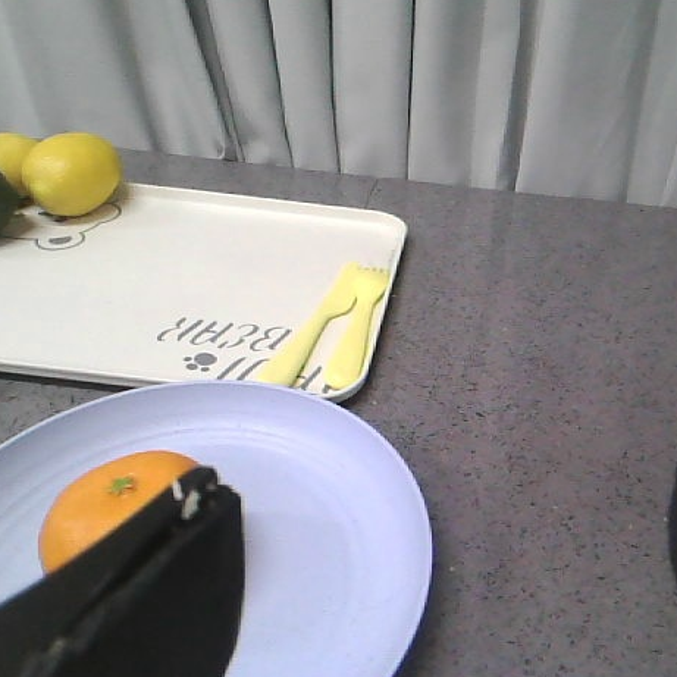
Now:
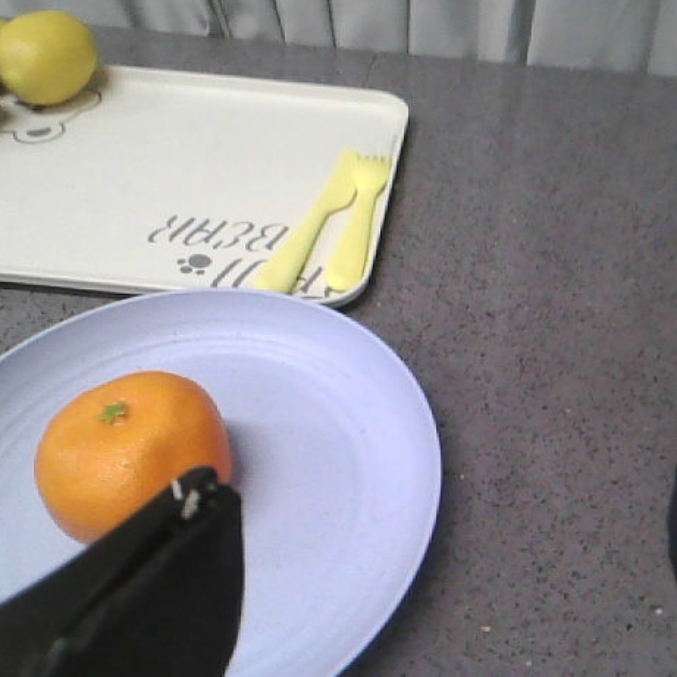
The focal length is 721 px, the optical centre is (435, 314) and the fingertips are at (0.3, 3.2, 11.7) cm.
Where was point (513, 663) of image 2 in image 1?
out of view
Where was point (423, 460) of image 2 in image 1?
[414, 547]
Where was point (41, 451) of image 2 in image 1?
[47, 522]
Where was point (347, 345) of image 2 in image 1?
[342, 436]
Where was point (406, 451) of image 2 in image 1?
[397, 539]
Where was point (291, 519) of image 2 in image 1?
[283, 604]
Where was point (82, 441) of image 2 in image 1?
[89, 511]
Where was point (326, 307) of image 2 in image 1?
[323, 400]
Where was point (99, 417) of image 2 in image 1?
[106, 489]
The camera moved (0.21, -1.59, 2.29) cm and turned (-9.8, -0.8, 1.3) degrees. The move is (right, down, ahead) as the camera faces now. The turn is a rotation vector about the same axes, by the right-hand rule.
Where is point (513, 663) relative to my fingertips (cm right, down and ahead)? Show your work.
In image 1: out of view, so can't triangulate
Depth ~ 28.4 cm
Right of the camera ~ 3.0 cm
Down from the camera ~ 13.6 cm
From the fingertips = (right, down, depth) - fingertips = (3.0, 13.6, 28.4) - (0.3, 3.2, 11.7) = (2.7, 10.4, 16.7) cm
Between the fingers? no
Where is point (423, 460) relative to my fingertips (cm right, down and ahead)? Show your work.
In image 1: (414, 547)
Lens distortion: small
Without the rotation = (414, 547) rotated by (9.8, 0.8, -1.3) degrees = (428, 417)
Disparity in y = 417 - 460 = -43 px
Pixels from centre = 417 - 314 = 103 px
Depth = (focal length * move down - pixels from centre * move ahead) / disparity = (721 * (-1.59) - 103 * 2.29) / (-43) = (-1146.39 - 235.87) / (-43) = -1382.26 / (-43) = 32.1 cm
Right of the camera = (x - centre x) * depth / focal length = (423 - 435) * 32.1 / 721 = -0.5 cm
Down from the camera = (y - centre y) * depth / focal length = (460 - 314) * 32.1 / 721 = 6.5 cm
From the fingertips = (right, down, depth) - fingertips = (-0.5, 6.5, 32.1) - (0.3, 3.2, 11.7) = (-0.8, 3.3, 20.4) cm
Between the fingers? no
